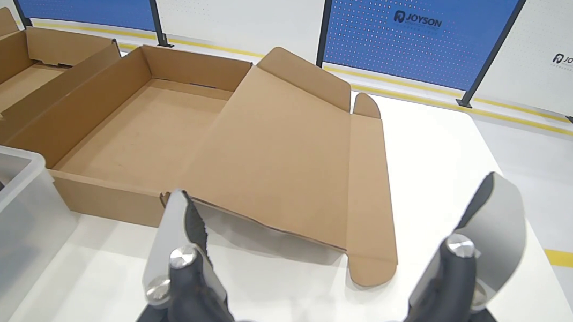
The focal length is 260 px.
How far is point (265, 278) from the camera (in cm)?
27.5
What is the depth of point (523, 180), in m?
1.724
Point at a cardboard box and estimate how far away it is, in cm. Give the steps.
Location: (267, 143)
Edges: (60, 99), (388, 184)
Apparent span = sqrt((388 - 60)^2 + (184 - 99)^2) = 339 px
Physical span: about 48.1 cm
Distance = focal length * physical span / apparent span = 260 * 48.1 / 339 = 36.9 cm
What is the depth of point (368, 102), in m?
0.513
